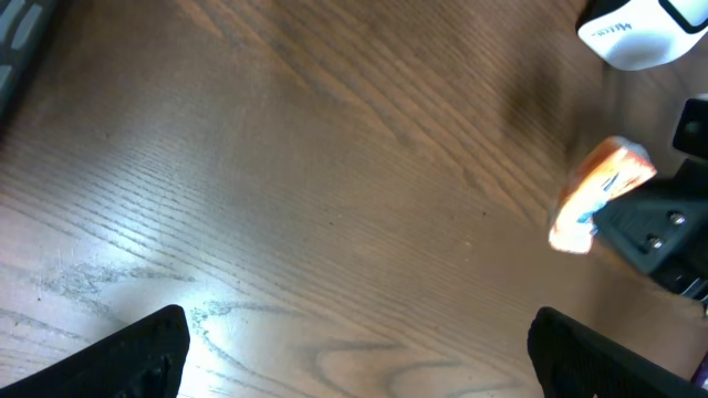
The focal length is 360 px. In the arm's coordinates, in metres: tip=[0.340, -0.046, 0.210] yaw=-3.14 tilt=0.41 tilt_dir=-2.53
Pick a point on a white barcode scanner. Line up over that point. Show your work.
White barcode scanner: at (639, 32)
Going straight down, the gripper lands at: (265, 184)
Error right in the image ~ 0.326 m
Error up in the image ~ 0.132 m
Image right, in the arm's axes = (cos(yaw), sin(yaw)) = (cos(-3.14), sin(-3.14)) = (-1.000, -0.002)
Image up, in the arm's axes = (-sin(yaw), cos(yaw)) = (0.002, -1.000)
Move = error right * image right + error up * image up = 0.326 * (-1.000, -0.002) + 0.132 * (0.002, -1.000) = (-0.326, -0.133) m
Goal = tip + move = (0.340, -0.046) + (-0.326, -0.133) = (0.014, -0.179) m
Length of the move = sqrt((-0.326)**2 + (-0.133)**2) = 0.352 m
Already lined up (within 0.02 m)? 0.352 >= 0.02, so no
